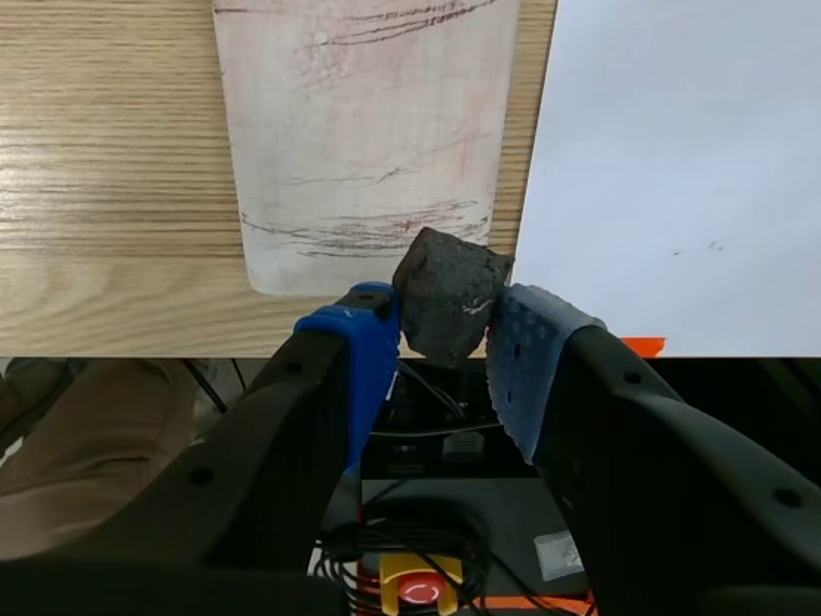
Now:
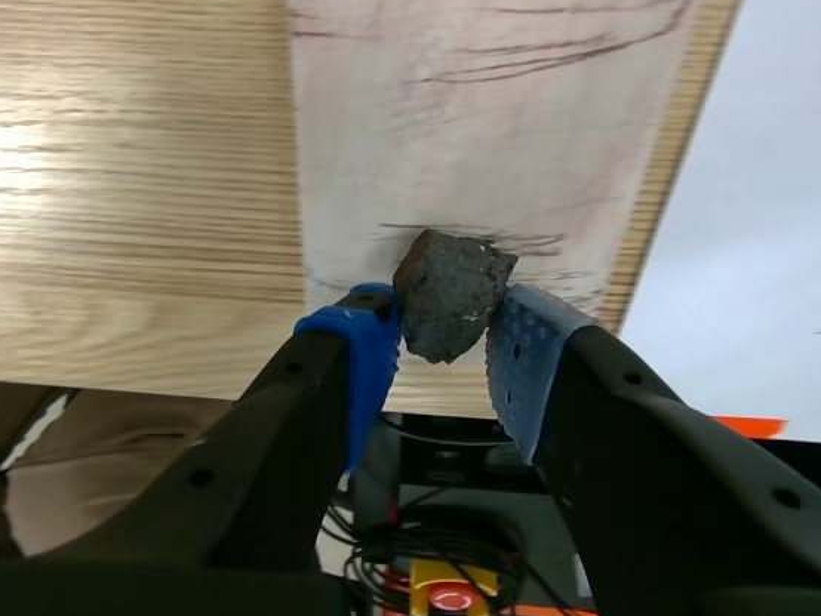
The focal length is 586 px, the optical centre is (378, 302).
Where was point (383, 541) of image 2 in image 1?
[349, 539]
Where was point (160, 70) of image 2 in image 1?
[108, 52]
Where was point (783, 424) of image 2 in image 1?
[663, 341]
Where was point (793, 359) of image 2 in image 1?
[661, 279]
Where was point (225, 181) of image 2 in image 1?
[169, 147]
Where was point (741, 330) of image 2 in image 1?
[615, 256]
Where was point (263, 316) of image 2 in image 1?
[209, 272]
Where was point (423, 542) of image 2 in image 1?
[389, 535]
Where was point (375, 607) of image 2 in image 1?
[352, 614]
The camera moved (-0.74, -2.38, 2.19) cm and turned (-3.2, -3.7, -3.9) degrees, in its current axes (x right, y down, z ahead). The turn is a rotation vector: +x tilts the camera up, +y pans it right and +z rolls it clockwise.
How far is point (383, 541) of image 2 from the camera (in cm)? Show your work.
Match in image 1: (349, 539)
Lens distortion: small
With the camera's turn undone = (349, 539) rotated by (3.2, 3.7, 3.9) degrees = (372, 500)
Shift in y = 500 − 541 = -41 px
Pixels from centre = 500 − 302 = 198 px
Depth = (focal length × move down − pixels from centre × move ahead) ÷ shift = (586 × (-2.38) − 198 × 2.19) ÷ (-41) = (-1394.68 − 433.62) ÷ (-41) = -1828.3 ÷ (-41) = 44.6 cm
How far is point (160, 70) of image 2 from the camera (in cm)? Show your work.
Match in image 1: (108, 52)
Lens distortion: small
With the camera's turn undone = (108, 52) rotated by (3.2, 3.7, 3.9) degrees = (165, 3)
Shift in y = 3 − 70 = -67 px
Pixels from centre = 3 − 302 = -299 px
Depth = (focal length × move down − pixels from centre × move ahead) ÷ shift = (586 × (-2.38) − (-299) × 2.19) ÷ (-67) = (-1394.68 − (-654.81)) ÷ (-67) = -739.87 ÷ (-67) = 11.0 cm
